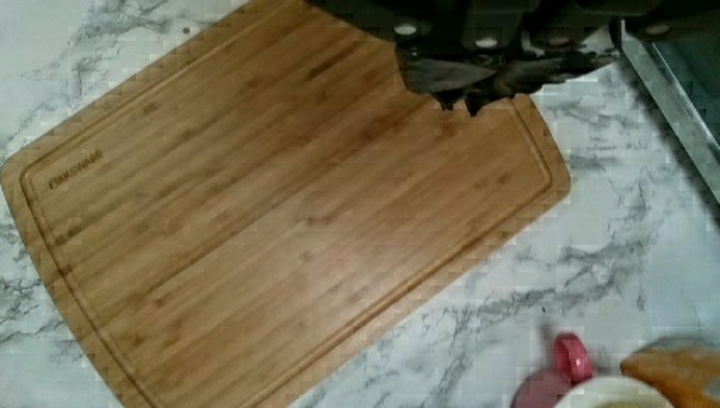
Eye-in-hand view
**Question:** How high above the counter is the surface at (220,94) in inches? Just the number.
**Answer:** 0.6

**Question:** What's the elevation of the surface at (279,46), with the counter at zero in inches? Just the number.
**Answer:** 0.7

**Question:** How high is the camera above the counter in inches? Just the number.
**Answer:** 17.8

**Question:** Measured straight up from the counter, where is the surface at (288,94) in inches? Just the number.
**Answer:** 0.7

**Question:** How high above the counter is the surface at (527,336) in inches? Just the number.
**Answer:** 0.0

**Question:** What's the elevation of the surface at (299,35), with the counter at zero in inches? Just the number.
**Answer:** 0.7

